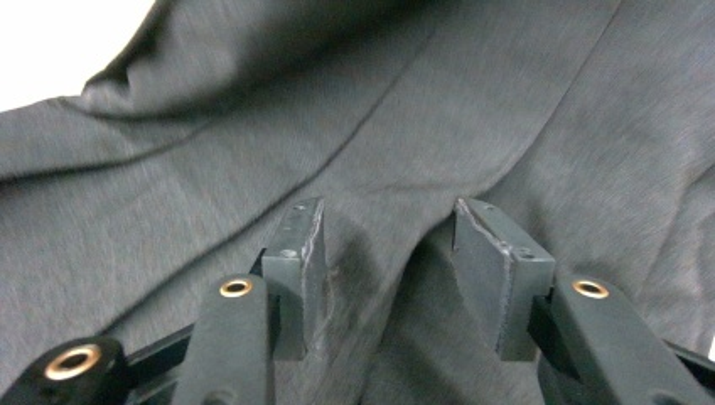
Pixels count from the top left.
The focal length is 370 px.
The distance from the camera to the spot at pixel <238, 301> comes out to 2.5 inches.
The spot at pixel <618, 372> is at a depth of 2.0 inches.
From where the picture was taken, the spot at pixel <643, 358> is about 2.0 inches away.
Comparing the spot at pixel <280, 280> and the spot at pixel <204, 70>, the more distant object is the spot at pixel <204, 70>.
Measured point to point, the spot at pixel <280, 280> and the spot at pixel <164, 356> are 0.9 inches apart.
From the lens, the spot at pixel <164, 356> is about 2.5 inches away.
